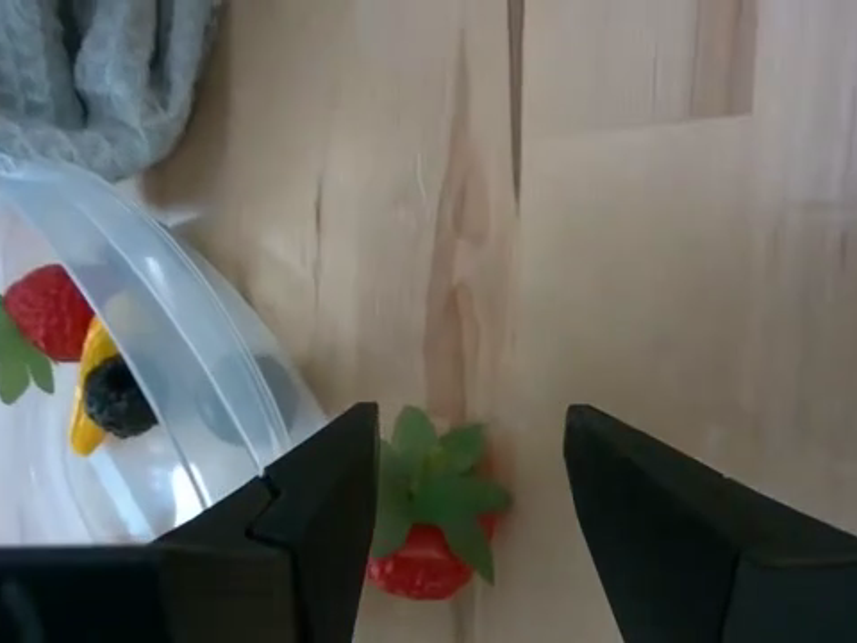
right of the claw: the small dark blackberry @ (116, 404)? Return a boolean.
false
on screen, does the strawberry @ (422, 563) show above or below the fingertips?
below
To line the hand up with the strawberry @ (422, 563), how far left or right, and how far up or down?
left by 1.0 cm and down by 4.0 cm
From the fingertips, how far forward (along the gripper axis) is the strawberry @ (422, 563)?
0.8 cm
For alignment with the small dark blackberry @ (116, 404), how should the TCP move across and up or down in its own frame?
left by 10.3 cm and down by 2.7 cm
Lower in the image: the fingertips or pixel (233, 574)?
pixel (233, 574)
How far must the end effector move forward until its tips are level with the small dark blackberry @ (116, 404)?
6.0 cm
